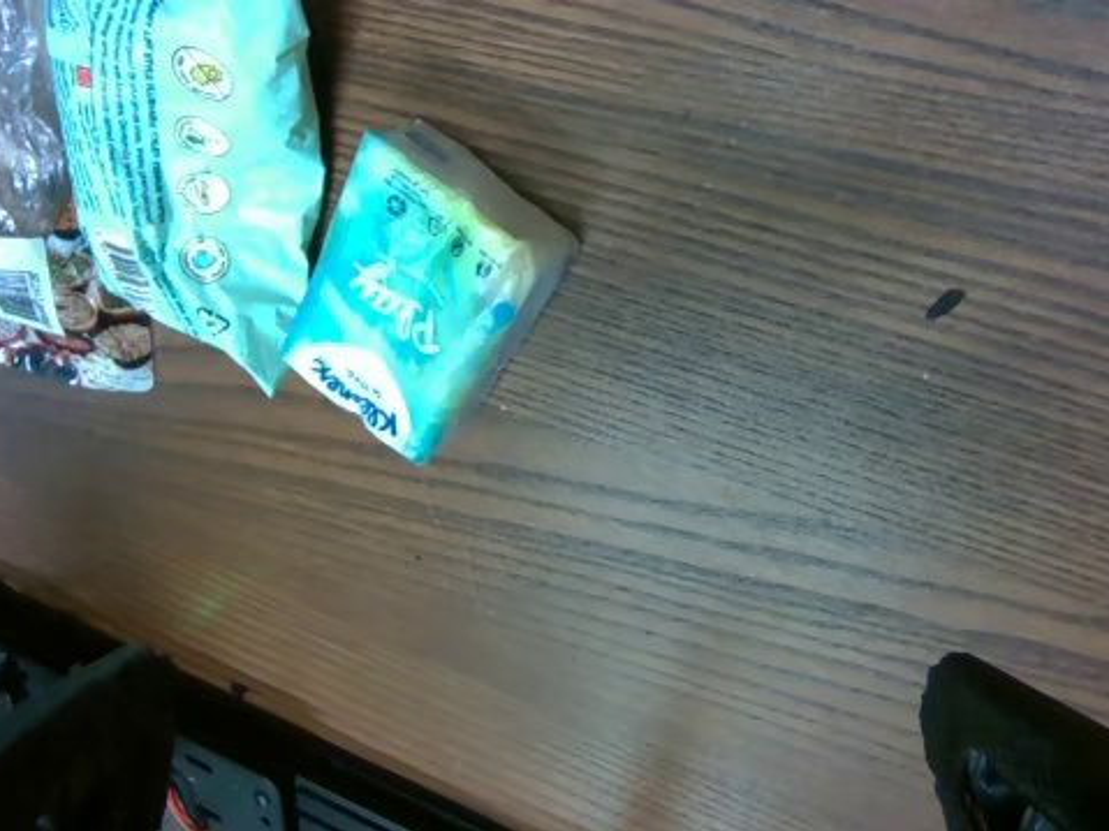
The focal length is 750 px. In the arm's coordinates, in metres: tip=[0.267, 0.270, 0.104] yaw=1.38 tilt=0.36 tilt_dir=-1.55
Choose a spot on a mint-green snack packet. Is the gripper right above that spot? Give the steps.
Mint-green snack packet: at (179, 70)
Going straight down, the gripper lands at: (721, 352)
Gap right in the image ≈ -0.119 m
Gap up in the image ≈ 0.064 m
Image right, in the arm's axes = (cos(yaw), sin(yaw)) = (cos(1.38), sin(1.38)) = (0.190, 0.982)
Image up, in the arm's axes = (-sin(yaw), cos(yaw)) = (-0.982, 0.190)
Move = gap right × image right + gap up × image up = -0.119 × (0.190, 0.982) + 0.064 × (-0.982, 0.190) = (-0.085, -0.105) m
Target = tip + move = (0.267, 0.270) + (-0.085, -0.105) = (0.182, 0.165) m
Length of the move = √((-0.085)² + (-0.105)²) = 0.135 m
Lined up (within 0.02 m)? 0.135 ≥ 0.02, so no
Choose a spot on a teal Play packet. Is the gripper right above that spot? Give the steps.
Teal Play packet: at (445, 258)
Going straight down, the gripper lands at: (721, 352)
Gap right in the image ≈ -0.061 m
Gap up in the image ≈ 0.025 m
Image right, in the arm's axes = (cos(yaw), sin(yaw)) = (cos(1.38), sin(1.38)) = (0.190, 0.982)
Image up, in the arm's axes = (-sin(yaw), cos(yaw)) = (-0.982, 0.190)
Move = gap right × image right + gap up × image up = -0.061 × (0.190, 0.982) + 0.025 × (-0.982, 0.190) = (-0.036, -0.055) m
Target = tip + move = (0.267, 0.270) + (-0.036, -0.055) = (0.231, 0.215) m
Length of the move = √((-0.036)² + (-0.055)²) = 0.066 m
Lined up (within 0.02 m)? 0.066 ≥ 0.02, so no
